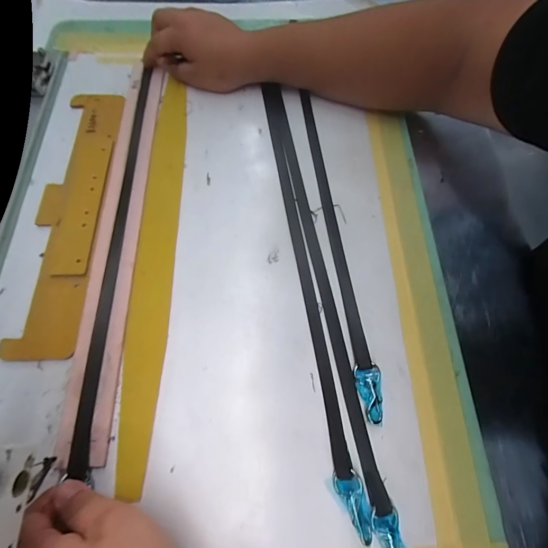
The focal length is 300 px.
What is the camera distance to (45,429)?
0.833 ft

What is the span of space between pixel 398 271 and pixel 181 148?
285mm

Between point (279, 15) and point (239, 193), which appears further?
point (279, 15)

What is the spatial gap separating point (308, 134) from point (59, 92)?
32.9 centimetres

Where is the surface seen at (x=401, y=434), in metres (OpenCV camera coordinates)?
(0.108, 0.136, 0.257)

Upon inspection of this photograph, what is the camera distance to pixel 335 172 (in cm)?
35.4

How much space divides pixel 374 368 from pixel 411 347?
4.5 cm

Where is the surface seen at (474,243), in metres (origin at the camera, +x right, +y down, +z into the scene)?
(0.215, -0.033, 0.325)

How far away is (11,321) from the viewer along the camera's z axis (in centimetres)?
28.2

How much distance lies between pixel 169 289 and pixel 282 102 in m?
0.28

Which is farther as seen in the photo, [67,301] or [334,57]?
[334,57]

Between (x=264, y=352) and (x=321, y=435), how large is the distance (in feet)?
0.28

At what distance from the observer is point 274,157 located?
0.36 m

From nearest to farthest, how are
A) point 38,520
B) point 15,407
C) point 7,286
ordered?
point 38,520
point 15,407
point 7,286

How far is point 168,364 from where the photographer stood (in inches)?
10.67

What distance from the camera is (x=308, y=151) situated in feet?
1.18

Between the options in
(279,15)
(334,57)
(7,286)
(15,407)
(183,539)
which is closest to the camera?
(183,539)

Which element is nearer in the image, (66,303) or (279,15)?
(66,303)

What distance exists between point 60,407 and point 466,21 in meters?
0.51

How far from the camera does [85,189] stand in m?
0.33

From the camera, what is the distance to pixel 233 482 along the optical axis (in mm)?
245

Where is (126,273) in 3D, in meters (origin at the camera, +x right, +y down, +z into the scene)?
(-0.146, 0.000, 0.300)

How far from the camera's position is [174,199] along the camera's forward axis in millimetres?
339
